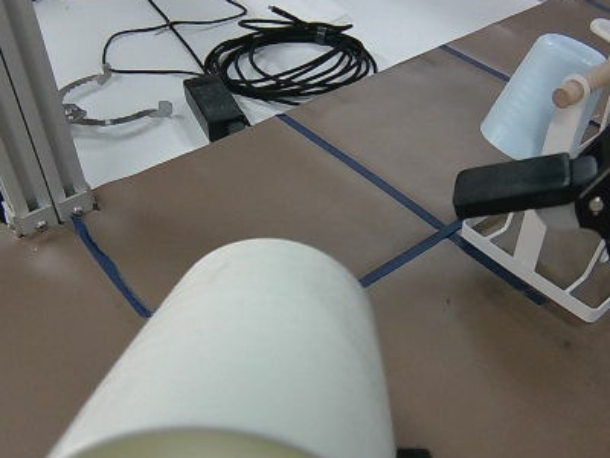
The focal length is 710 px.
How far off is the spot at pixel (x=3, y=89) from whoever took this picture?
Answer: Estimated at 51.7 cm.
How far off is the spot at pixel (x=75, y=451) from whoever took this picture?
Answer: Estimated at 12.0 cm.
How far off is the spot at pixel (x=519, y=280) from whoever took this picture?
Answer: Estimated at 55.3 cm.
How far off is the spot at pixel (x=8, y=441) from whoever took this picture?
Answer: Estimated at 46.1 cm.
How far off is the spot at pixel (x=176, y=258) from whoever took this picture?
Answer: Estimated at 58.2 cm.
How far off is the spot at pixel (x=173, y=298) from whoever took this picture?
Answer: Estimated at 17.3 cm.
